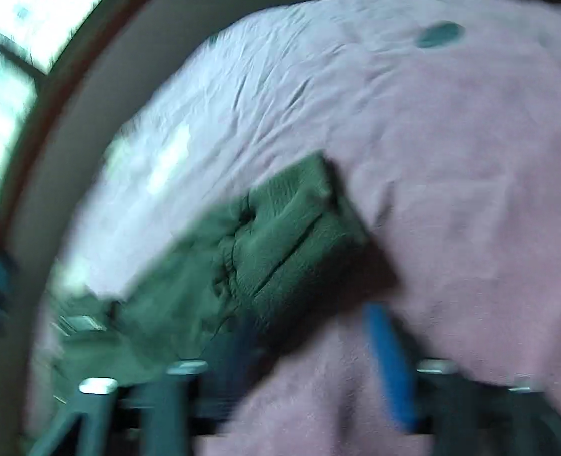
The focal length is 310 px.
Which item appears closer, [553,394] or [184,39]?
[553,394]

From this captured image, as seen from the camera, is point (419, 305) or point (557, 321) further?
point (419, 305)

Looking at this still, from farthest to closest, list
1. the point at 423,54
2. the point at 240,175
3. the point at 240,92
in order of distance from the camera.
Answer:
the point at 240,92 → the point at 240,175 → the point at 423,54

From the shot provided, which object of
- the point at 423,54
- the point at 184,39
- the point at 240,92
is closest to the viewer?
the point at 423,54

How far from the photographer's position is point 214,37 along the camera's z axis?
582 mm

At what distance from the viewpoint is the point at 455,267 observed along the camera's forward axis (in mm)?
102

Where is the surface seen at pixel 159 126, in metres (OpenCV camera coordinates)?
(-0.208, -0.171, 0.477)

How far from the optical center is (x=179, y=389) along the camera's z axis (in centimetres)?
7.2

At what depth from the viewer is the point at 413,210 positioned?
0.125 metres

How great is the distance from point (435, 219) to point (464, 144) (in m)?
0.041

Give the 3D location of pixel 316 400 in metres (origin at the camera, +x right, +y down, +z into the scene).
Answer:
(0.014, 0.072, 0.115)

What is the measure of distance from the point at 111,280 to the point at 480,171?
15.84 inches

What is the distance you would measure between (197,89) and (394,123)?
0.390 metres

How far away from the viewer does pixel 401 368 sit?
0.249ft

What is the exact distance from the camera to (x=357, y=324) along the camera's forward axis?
12.0 cm

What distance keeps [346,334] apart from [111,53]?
2.988ft

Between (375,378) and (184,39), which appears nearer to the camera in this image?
(375,378)

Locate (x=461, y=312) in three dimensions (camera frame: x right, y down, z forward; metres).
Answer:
(0.064, 0.030, 0.093)

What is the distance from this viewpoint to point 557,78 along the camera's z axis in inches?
3.71

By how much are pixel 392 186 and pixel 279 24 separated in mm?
360

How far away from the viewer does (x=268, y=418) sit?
0.125 m

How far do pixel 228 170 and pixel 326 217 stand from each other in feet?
0.457

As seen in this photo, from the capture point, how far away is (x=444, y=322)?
96 millimetres
